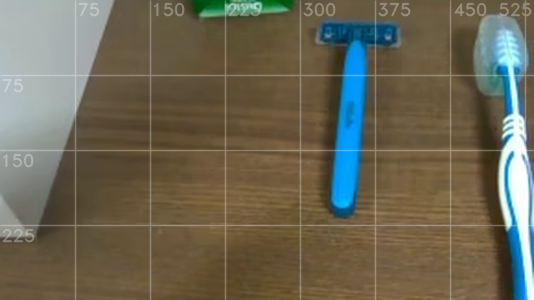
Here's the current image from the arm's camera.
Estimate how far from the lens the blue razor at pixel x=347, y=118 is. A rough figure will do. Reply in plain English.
The distance between the lens and the blue razor at pixel x=347, y=118 is 27 cm.
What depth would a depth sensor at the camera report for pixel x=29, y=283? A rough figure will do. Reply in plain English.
Seen from the camera, pixel x=29, y=283 lies at a depth of 25 cm.
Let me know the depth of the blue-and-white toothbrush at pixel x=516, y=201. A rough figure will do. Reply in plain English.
Seen from the camera, the blue-and-white toothbrush at pixel x=516, y=201 lies at a depth of 24 cm.
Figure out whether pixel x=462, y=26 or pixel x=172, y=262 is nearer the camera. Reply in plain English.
Depth-wise, of pixel x=172, y=262 and pixel x=462, y=26, the nearer is pixel x=172, y=262.
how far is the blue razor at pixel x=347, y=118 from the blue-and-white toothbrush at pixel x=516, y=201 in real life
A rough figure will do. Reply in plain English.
A straight line from the blue-and-white toothbrush at pixel x=516, y=201 to the blue razor at pixel x=347, y=118 would be 8 cm long.
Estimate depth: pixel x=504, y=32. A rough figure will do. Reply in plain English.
From where the picture was taken, pixel x=504, y=32 is about 28 cm away.
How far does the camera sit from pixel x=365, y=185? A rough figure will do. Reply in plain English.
The range from the camera to pixel x=365, y=185 is 26 cm.
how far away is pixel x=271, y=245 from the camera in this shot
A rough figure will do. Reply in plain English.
From where the picture was taken, pixel x=271, y=245 is about 25 cm away.
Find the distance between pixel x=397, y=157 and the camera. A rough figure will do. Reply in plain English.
Seen from the camera, pixel x=397, y=157 lies at a depth of 27 cm.
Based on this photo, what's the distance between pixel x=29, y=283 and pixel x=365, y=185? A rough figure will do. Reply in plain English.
The straight-line distance between pixel x=29, y=283 and pixel x=365, y=185 is 15 cm.
